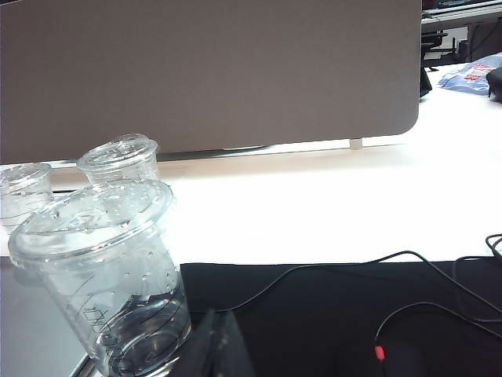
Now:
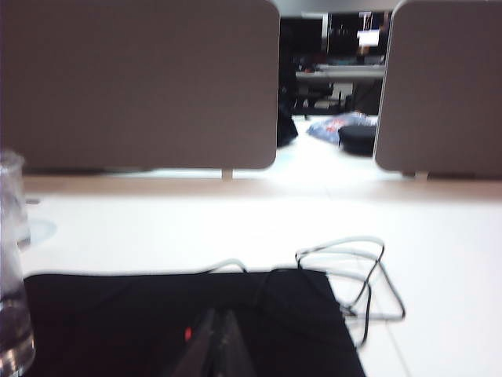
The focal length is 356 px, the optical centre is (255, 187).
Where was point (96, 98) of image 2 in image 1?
[212, 73]
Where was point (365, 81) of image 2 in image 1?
[487, 20]
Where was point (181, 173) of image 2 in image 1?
[302, 146]
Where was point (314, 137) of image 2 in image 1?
[451, 88]
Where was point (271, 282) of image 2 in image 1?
[462, 275]
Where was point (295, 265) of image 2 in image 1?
[489, 252]
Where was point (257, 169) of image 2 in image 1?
[396, 134]
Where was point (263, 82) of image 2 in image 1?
[404, 23]
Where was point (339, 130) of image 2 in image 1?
[487, 76]
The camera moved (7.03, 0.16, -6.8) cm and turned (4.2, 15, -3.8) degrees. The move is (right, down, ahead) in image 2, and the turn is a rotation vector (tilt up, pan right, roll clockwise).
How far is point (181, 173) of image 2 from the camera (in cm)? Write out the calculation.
Same point in image 1: (302, 146)
Lens distortion: small
Corrected for the turn = (302, 146) rotated by (-4.2, -15, 3.8) degrees = (210, 173)
Shift in x = 210 - 181 = 29 px
Pixels from centre = 210 - 255 = -45 px
Depth = (focal length × move right - pixels from centre × move ahead) / shift = (356 × 7.03 - (-45) × (-6.8)) / 29 = (2502.68 - 306) / 29 = 2196.68 / 29 = 75.7 cm
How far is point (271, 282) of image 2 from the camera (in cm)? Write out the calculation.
Same point in image 1: (462, 275)
Lens distortion: small
Corrected for the turn = (462, 275) rotated by (-4.2, -15, 3.8) degrees = (348, 302)
Shift in x = 348 - 271 = 77 px
Pixels from centre = 348 - 255 = 93 px
Depth = (focal length × move right - pixels from centre × move ahead) / shift = (356 × 7.03 - 93 × (-6.8)) / 77 = (2502.68 - (-632.4)) / 77 = 3135.08 / 77 = 40.7 cm
